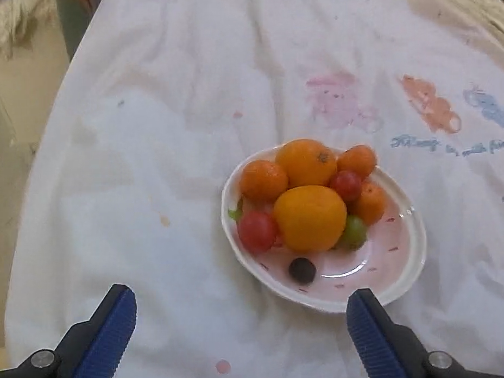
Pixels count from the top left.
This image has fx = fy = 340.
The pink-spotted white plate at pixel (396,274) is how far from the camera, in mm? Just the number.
271
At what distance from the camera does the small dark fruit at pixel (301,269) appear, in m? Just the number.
0.271
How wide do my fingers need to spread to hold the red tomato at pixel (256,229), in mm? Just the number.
31
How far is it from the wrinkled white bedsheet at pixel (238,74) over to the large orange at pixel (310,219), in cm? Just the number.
27.3
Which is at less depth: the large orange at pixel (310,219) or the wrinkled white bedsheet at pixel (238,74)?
large orange
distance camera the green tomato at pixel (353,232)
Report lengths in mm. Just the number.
289
